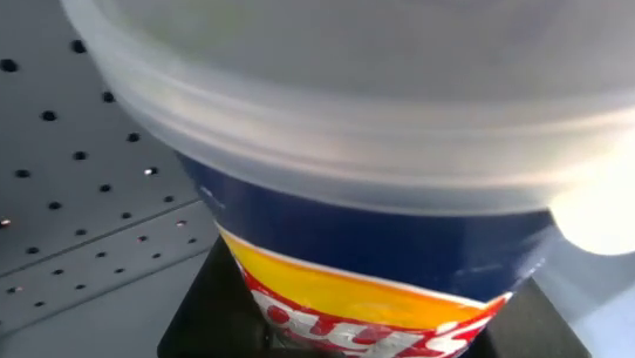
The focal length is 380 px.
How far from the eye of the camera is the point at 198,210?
240 millimetres

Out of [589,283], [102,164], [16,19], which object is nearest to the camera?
[16,19]

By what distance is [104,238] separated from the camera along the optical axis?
8.57 inches

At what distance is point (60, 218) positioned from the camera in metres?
0.195

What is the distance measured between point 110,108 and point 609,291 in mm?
319

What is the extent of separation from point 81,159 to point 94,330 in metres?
0.118

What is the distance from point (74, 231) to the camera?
205mm

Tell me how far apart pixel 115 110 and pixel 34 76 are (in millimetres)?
32

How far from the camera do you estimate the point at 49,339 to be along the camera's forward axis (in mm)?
226

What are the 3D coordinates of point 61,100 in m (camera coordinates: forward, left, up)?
(0.157, 0.105, 0.032)

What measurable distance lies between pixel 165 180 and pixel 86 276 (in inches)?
3.32

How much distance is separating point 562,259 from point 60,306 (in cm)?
33.8

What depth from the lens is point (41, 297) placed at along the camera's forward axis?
0.224 meters

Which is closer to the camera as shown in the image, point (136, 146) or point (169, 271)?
point (136, 146)

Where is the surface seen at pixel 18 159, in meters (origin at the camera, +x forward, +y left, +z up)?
(0.165, 0.130, 0.009)

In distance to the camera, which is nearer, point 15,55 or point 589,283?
point 15,55

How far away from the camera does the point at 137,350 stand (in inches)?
8.84

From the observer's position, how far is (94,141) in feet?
0.578

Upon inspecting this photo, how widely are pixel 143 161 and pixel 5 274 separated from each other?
0.326ft

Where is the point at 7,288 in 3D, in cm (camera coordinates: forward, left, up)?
(20.8, 17.1, -6.0)

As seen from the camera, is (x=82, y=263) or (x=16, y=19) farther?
(x=82, y=263)

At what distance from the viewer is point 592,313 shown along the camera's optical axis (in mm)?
242

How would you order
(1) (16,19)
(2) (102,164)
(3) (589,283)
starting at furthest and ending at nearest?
(3) (589,283)
(2) (102,164)
(1) (16,19)
